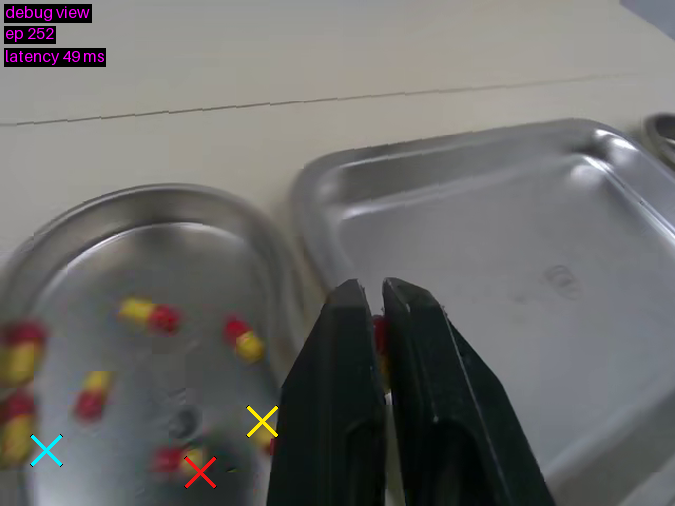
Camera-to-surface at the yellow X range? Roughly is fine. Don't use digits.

Sixteen centimetres.

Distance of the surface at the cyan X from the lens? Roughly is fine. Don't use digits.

Thirteen centimetres.

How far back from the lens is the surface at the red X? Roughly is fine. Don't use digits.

Fourteen centimetres.

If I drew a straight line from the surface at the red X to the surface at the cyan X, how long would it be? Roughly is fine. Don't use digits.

Five centimetres.

